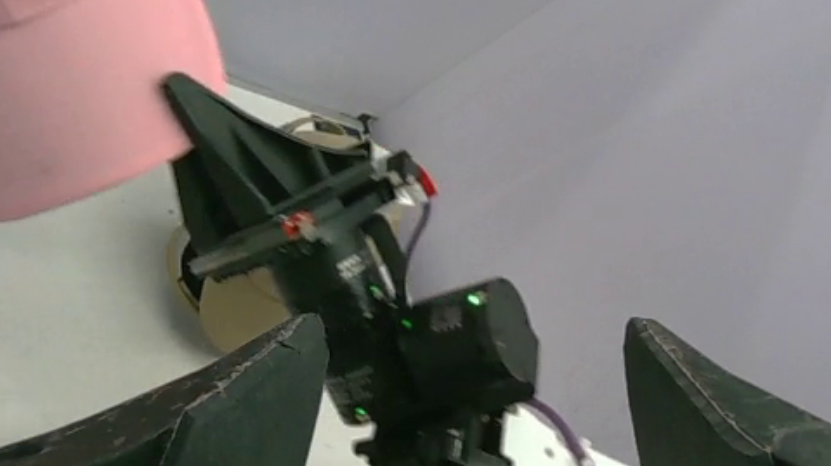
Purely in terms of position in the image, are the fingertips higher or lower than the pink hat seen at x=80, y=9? Lower.
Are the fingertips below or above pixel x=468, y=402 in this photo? Above.
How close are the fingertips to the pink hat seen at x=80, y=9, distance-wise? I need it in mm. Roughly 250 millimetres.
